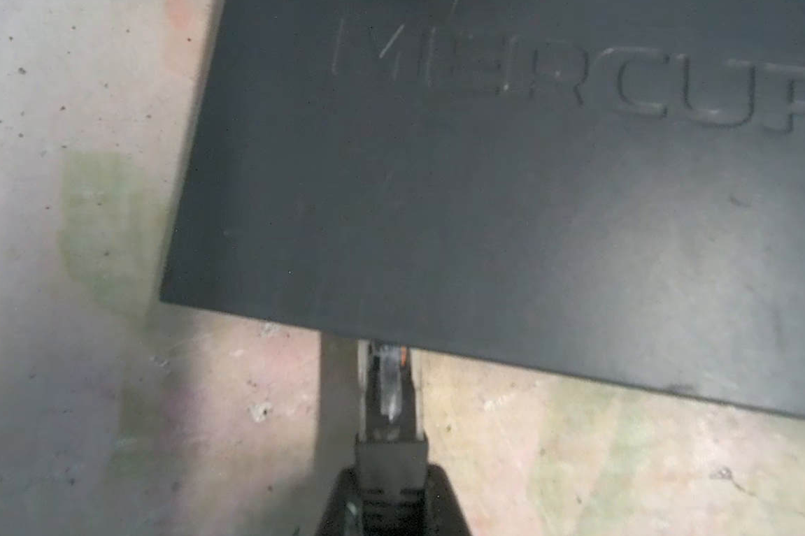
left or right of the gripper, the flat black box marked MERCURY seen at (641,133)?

Right.

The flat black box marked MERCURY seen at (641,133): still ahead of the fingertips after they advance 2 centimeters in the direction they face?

Yes.

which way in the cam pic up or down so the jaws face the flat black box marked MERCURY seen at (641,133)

Up.

